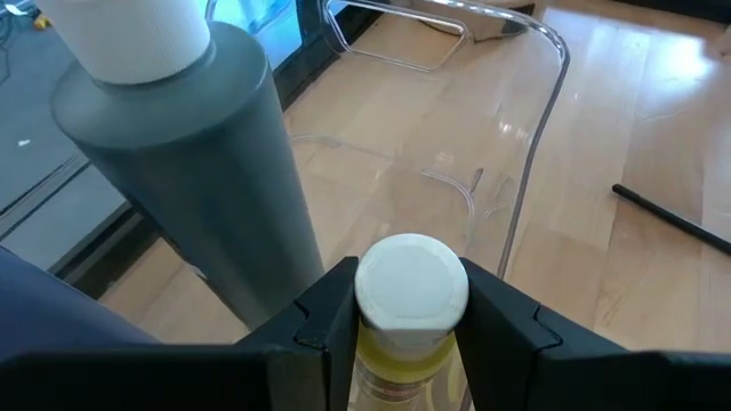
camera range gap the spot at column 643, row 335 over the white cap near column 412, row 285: 102 mm
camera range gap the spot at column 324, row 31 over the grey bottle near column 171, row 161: 246 mm
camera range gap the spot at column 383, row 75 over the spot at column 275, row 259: 186 mm
